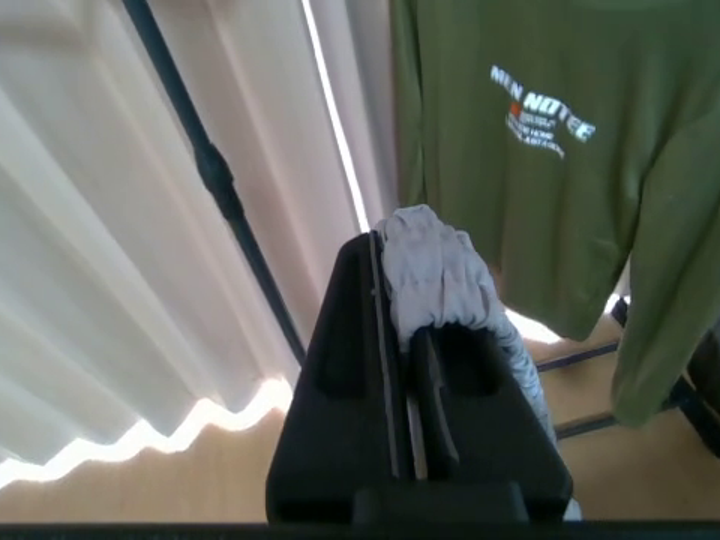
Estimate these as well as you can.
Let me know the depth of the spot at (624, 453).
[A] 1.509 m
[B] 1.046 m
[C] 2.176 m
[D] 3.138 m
B
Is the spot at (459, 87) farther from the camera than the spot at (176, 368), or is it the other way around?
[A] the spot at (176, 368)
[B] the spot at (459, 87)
A
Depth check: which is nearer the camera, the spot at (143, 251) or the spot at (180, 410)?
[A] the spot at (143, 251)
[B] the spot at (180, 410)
A
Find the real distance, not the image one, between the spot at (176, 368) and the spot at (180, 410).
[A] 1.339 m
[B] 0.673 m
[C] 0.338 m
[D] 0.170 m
D
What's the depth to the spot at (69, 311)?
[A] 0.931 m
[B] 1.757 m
A
